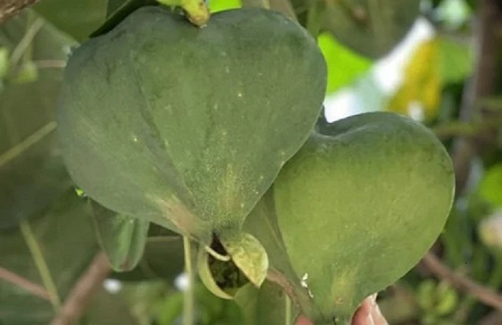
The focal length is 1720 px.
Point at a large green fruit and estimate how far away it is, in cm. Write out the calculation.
Pixel: (188, 115)
Edge pixels: (63, 155), (325, 68)
Size in pixels = √((325 − 63)² + (155 − 68)²) = 276 px
Actual size ≈ 11.0 cm
Depth = focal length × actual size / size in pixels = 1720 × 11.0 / 276 = 68.6 cm
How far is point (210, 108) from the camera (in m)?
0.674
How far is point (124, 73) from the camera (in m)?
0.683
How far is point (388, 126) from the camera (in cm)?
71.2
